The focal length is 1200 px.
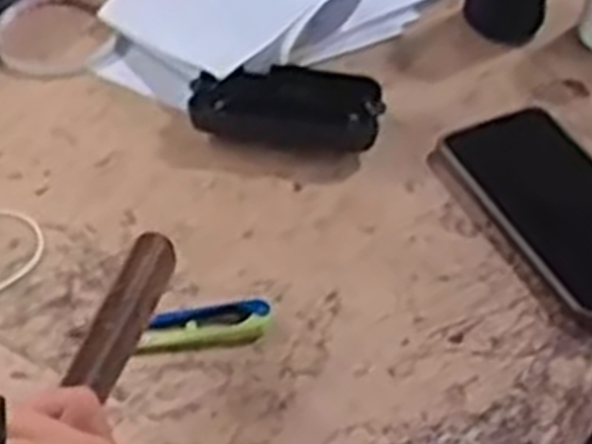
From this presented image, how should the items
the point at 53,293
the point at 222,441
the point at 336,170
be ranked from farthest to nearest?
the point at 336,170, the point at 53,293, the point at 222,441

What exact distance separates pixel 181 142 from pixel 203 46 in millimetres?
68

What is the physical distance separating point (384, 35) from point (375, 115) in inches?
4.21

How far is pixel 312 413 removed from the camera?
22.56 inches

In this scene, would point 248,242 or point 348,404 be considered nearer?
point 348,404

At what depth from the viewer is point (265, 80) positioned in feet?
2.346

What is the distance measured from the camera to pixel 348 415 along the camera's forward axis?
1.881 feet

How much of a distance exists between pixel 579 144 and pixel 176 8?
10.34 inches

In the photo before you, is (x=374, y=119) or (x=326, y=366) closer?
(x=326, y=366)

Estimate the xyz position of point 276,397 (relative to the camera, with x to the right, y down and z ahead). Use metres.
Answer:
(-0.010, 0.085, 0.580)

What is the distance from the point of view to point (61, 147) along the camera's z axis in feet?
2.291

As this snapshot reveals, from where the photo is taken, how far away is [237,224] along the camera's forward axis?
0.664 metres

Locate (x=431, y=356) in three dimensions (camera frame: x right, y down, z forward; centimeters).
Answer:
(6.8, 6.8, 59.9)

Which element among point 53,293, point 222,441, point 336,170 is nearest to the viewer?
point 222,441

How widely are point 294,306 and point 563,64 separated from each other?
26.9 centimetres

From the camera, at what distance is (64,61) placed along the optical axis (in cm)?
74.9

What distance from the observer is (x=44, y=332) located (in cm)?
60.1

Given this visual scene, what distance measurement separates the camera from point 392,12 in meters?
0.794

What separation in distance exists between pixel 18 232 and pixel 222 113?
5.44 inches

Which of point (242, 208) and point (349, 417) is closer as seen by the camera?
point (349, 417)

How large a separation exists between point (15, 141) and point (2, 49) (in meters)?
0.084

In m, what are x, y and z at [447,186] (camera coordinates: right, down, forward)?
(0.086, -0.020, 0.684)

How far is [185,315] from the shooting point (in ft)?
1.994
